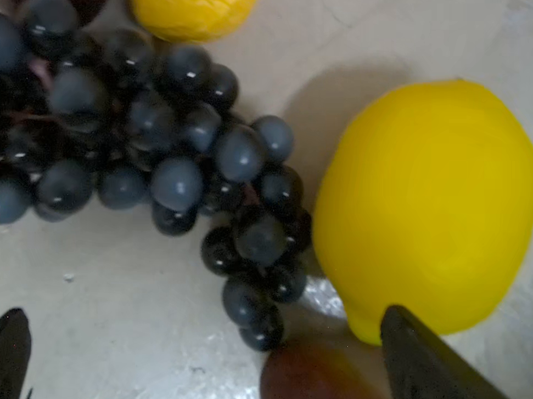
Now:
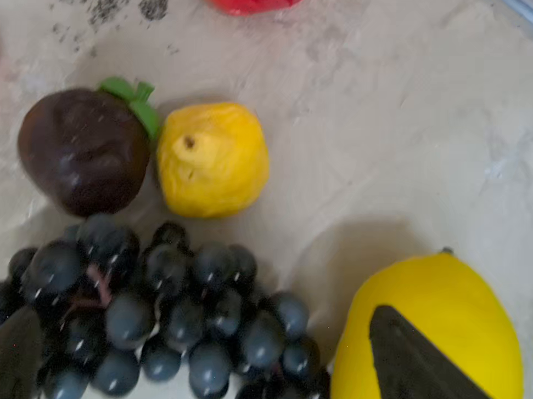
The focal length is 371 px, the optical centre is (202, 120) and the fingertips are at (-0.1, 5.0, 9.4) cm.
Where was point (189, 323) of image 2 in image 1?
[156, 118]
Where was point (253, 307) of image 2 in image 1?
[232, 124]
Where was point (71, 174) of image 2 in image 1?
out of view
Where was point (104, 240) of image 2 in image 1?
[53, 21]
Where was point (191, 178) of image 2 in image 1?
out of view
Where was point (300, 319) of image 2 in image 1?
[285, 142]
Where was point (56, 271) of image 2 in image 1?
out of view
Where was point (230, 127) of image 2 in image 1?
out of view
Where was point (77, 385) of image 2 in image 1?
[16, 200]
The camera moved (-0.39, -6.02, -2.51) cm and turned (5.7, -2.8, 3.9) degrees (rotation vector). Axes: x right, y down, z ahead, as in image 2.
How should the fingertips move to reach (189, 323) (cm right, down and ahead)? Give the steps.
In image 1: (156, 118)
Lens distortion: small
Corrected for the turn = (156, 118) rotated by (-5.7, 2.8, -3.9) degrees = (175, 157)
Disparity in y = 157 − 323 = -166 px
Pixels from centre = 157 − 120 = 37 px
Depth = (focal length × move down − pixels from centre × move ahead) / disparity = (371 × (-6.02) − 37 × (-2.51)) / (-166) = (-2233.42 − (-92.87)) / (-166) = -2140.55 / (-166) = 12.9 cm
Right of the camera ≈ -0.5 cm
Down from the camera ≈ 6.6 cm
From the fingertips = (right, down, depth) − fingertips = (-0.5, 6.6, 12.9) − (-0.1, 5.0, 9.4) = (-0.4, 1.6, 3.5) cm
Would closing now pinch that exact spot? no
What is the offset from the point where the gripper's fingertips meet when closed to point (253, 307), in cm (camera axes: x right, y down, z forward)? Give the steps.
In image 1: (232, 124)
Lens distortion: small, but non-square pixels can throw off triangulation
Estimated depth ≈ 15.6 cm
Right of the camera ≈ 2.2 cm
Down from the camera ≈ 7.4 cm
From the fingertips = (right, down, depth) − fingertips = (2.2, 7.4, 15.6) − (-0.1, 5.0, 9.4) = (2.3, 2.4, 6.2) cm
Would closing now pinch that exact spot? no
